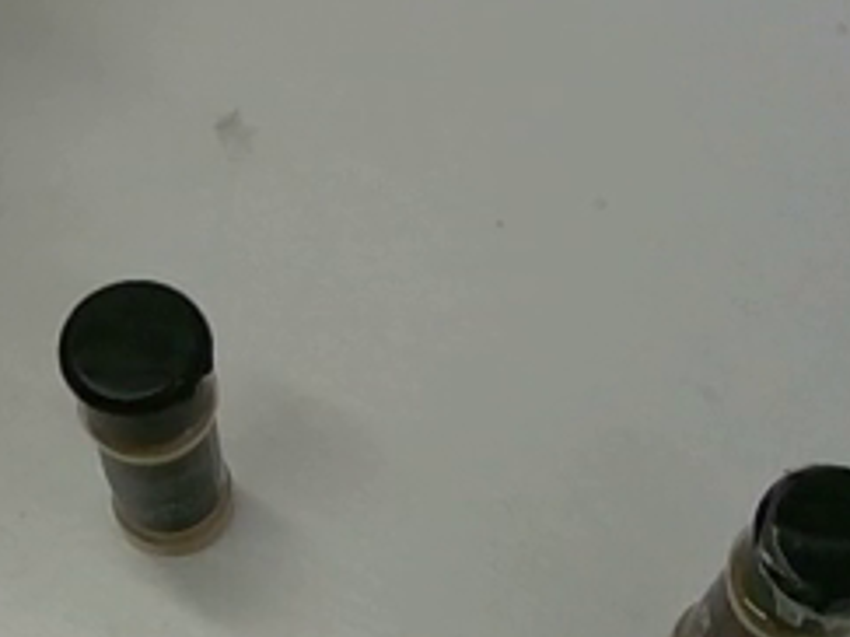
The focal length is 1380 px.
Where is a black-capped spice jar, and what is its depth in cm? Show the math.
Pixel: (134, 344)
Opposite edges: (96, 437), (215, 397)
Span in the image = √((215 − 96)² + (437 − 397)²) = 126 px
True span ≈ 3.4 cm
Depth = focal length × true span ÷ span in the image = 1380 × 3.4 ÷ 126 = 37.2 cm
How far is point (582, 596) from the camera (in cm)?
44.3
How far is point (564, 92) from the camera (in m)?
0.524
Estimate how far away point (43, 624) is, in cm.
44.1
